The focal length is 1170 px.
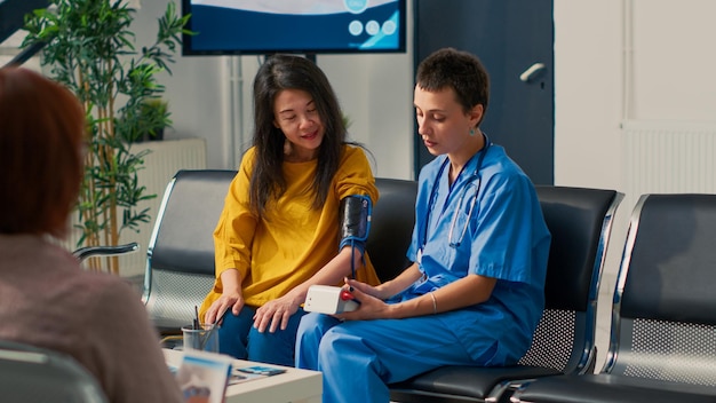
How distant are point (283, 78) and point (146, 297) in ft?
3.01

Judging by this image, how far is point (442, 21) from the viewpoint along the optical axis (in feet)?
21.3

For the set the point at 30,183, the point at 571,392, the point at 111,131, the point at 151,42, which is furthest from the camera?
the point at 151,42

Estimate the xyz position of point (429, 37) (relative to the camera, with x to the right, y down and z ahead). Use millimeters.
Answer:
(402, -922, 6547)

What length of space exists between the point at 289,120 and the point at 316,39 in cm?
253

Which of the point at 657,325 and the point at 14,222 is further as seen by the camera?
the point at 657,325

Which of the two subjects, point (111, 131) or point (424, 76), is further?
point (111, 131)

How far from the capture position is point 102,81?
5293mm

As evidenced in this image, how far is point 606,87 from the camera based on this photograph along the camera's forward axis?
5.70 meters

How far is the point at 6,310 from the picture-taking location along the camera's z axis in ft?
4.60

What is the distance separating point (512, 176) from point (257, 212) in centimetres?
82

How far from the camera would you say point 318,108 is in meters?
3.30

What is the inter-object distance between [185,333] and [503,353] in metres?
0.84

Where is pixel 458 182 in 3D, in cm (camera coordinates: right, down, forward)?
(26, -5, 306)

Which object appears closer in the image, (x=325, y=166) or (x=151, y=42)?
(x=325, y=166)

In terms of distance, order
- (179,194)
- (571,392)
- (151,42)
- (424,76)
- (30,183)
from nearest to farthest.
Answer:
(30,183) → (571,392) → (424,76) → (179,194) → (151,42)

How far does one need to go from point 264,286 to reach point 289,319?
0.55ft

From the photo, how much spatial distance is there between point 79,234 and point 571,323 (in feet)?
11.8

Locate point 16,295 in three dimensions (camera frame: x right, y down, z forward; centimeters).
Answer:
(-41, 11, 140)

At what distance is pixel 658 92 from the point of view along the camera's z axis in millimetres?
5582

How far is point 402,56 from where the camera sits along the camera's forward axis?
6594 mm

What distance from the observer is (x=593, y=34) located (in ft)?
18.8

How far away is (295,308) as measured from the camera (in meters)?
3.16
